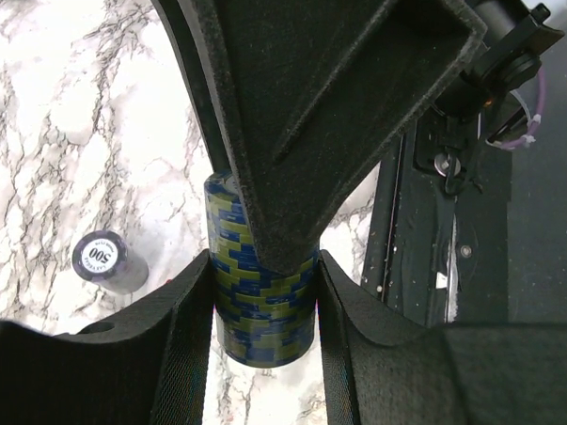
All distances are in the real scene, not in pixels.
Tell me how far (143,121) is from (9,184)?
14.1 cm

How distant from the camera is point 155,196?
36.5cm

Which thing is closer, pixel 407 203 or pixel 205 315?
pixel 205 315

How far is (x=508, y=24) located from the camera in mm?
303

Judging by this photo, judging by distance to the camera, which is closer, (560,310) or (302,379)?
(302,379)

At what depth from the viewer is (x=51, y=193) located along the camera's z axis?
0.355 meters

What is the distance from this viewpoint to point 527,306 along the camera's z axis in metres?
0.368

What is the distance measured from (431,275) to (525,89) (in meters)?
0.287

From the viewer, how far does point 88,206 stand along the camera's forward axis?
35.4cm

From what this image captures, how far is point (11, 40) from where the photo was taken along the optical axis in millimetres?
408

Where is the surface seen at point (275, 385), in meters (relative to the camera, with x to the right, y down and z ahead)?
(-0.007, 0.151, 0.320)

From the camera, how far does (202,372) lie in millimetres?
121

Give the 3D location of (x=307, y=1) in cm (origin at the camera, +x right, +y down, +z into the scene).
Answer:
(0.5, -4.5, 7.7)

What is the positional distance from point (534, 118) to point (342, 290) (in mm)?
472

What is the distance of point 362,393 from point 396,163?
37.3 centimetres

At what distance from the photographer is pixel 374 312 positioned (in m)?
0.085

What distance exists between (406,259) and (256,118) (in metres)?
0.325

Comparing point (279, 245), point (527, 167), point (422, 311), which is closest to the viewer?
point (279, 245)

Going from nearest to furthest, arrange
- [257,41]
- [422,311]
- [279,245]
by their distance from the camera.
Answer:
1. [257,41]
2. [279,245]
3. [422,311]

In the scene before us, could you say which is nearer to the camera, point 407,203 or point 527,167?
point 407,203

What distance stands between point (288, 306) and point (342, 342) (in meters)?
0.041

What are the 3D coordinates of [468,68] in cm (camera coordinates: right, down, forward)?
(17.2, -13.4, 33.8)

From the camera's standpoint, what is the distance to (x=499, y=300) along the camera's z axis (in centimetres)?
36.6
